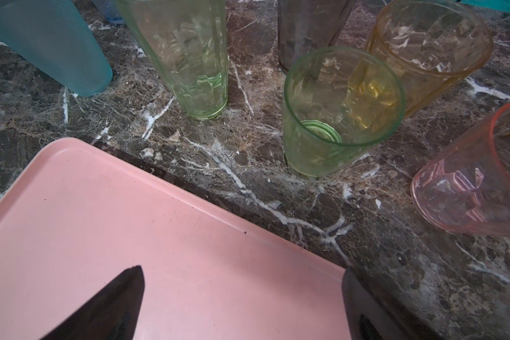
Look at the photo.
Of the frosted tumbler @ column 37, row 30 or the pink tumbler @ column 476, row 178, which one would someone be wrong to call the one on the right in this photo?
(a) the pink tumbler
(b) the frosted tumbler
b
When the wrist drifts right in the image from above the tall yellow-green tumbler @ column 181, row 43, is it going toward or away from the frosted tumbler @ column 37, row 30?
(a) away from
(b) toward
a
If a person described the tall yellow-green tumbler @ column 181, row 43 as being to the left of the pink tumbler @ column 476, row 178 here, did they make an error?
(a) no
(b) yes
a
